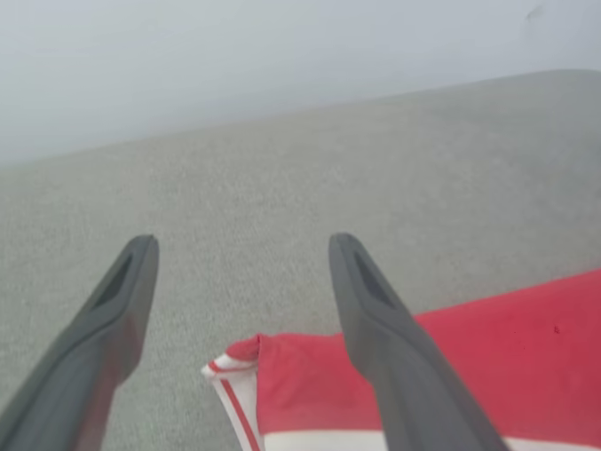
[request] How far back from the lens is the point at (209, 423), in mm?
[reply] Close to 226mm.
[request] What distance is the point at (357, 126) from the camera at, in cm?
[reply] Maybe 46.1cm.
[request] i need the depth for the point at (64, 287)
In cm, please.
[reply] It's 28.0cm away.
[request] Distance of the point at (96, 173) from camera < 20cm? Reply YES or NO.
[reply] NO
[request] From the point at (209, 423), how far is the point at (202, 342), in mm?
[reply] They're about 47mm apart.
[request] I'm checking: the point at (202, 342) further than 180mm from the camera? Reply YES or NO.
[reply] YES
